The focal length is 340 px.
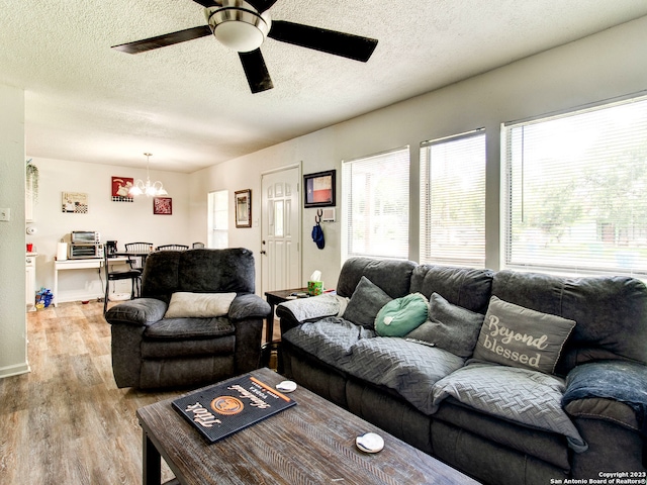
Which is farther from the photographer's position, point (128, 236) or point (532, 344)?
point (128, 236)

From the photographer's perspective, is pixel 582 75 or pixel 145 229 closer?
pixel 582 75

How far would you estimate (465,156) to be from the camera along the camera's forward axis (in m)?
2.68

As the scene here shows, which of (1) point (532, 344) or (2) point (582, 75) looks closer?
(1) point (532, 344)

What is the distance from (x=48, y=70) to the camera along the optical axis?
8.26 feet

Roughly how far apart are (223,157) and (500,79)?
164 inches

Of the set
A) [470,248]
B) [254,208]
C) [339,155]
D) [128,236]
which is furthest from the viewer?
[128,236]

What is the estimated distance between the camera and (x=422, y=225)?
2.97 meters

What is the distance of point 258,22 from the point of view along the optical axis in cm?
134

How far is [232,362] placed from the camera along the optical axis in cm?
255

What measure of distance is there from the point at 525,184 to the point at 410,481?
211cm

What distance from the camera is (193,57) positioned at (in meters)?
2.33

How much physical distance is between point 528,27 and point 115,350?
3384 mm

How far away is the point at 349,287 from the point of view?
9.50ft

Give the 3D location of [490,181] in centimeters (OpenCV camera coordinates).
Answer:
(124, -45, 251)

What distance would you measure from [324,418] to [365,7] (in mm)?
2037

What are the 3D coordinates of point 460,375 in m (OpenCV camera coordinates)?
(0.67, 0.65, 1.65)

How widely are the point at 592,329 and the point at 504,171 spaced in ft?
4.05

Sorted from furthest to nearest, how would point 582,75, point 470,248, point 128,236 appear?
1. point 128,236
2. point 470,248
3. point 582,75

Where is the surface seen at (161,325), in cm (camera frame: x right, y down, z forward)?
(-119, 61, 247)

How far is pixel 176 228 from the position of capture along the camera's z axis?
682 cm

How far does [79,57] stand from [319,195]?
7.91ft

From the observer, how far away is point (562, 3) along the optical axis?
1.77m
